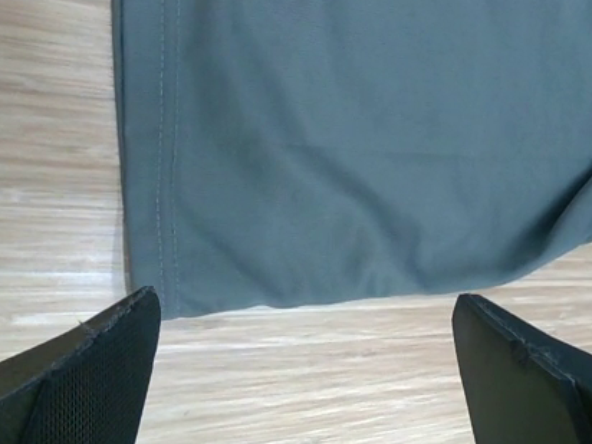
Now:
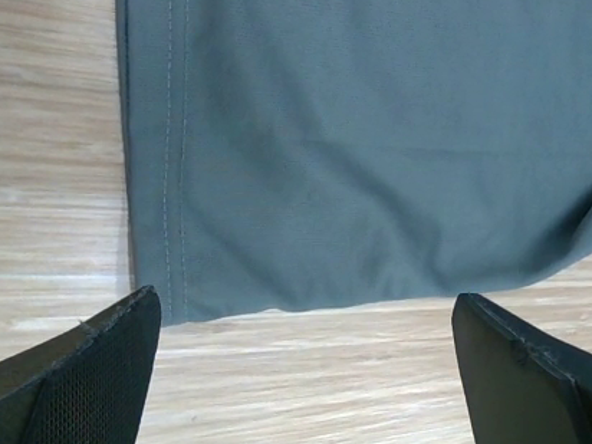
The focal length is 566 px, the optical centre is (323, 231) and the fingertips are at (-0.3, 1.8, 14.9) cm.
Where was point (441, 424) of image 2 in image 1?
[427, 421]
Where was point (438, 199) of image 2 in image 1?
[418, 200]
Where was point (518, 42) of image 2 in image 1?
[488, 53]
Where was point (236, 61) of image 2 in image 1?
[223, 70]
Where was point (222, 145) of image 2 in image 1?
[211, 149]
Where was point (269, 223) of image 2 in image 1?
[257, 223]
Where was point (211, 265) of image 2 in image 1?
[202, 263]
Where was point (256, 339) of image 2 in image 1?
[245, 336]
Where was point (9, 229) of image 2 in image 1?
[11, 228]
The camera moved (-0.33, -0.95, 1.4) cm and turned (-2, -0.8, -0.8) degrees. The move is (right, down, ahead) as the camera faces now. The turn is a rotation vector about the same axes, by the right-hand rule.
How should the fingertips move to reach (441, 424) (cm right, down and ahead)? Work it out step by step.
Match in image 1: (427, 421)
Lens distortion: small
Without the rotation = (427, 421) rotated by (2, 0.8, 0.8) degrees = (431, 401)
Disparity in y = 401 - 424 = -23 px
Pixels from centre = 401 - 231 = 170 px
Depth = (focal length · move down - pixels from centre · move ahead) / disparity = (566 · (-0.95) - 170 · 1.4) / (-23) = (-537.7 - 238) / (-23) = -775.7 / (-23) = 33.7 cm
Right of the camera = (x - centre x) · depth / focal length = (441 - 323) · 33.7 / 566 = 7.0 cm
Down from the camera = (y - centre y) · depth / focal length = (424 - 231) · 33.7 / 566 = 11.5 cm
Offset = (right, down, depth) - fingertips = (7.0, 11.5, 33.7) - (-0.3, 1.8, 14.9) = (7.3, 9.7, 18.8) cm
Between the fingers? no
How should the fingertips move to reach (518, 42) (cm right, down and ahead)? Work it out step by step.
Match in image 1: (488, 53)
Lens distortion: small
Without the rotation = (488, 53) rotated by (2, 0.8, 0.8) degrees = (501, 33)
Disparity in x = 501 - 518 = -17 px
Pixels from centre = 501 - 323 = 178 px
Depth = (focal length · move right - pixels from centre · move ahead) / disparity = (566 · (-0.33) - 178 · 1.4) / (-17) = (-186.78 - 249.2) / (-17) = -435.98 / (-17) = 25.6 cm
Right of the camera = (x - centre x) · depth / focal length = (518 - 323) · 25.6 / 566 = 8.8 cm
Down from the camera = (y - centre y) · depth / focal length = (42 - 231) · 25.6 / 566 = -8.5 cm
Offset = (right, down, depth) - fingertips = (8.8, -8.5, 25.6) - (-0.3, 1.8, 14.9) = (9.1, -10.3, 10.7) cm
Between the fingers? no
